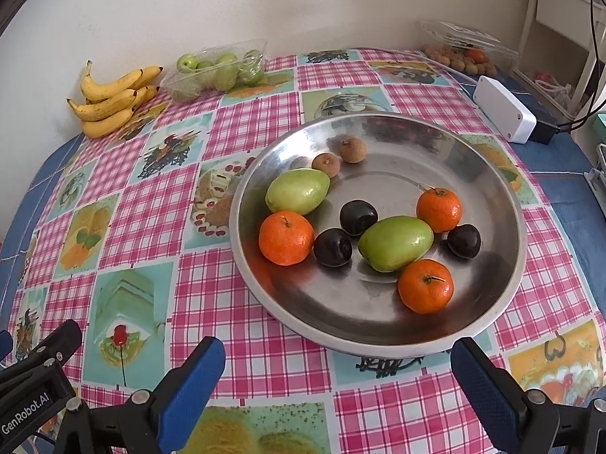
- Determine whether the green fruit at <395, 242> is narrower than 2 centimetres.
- no
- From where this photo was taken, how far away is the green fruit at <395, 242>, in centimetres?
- 17.6 centimetres
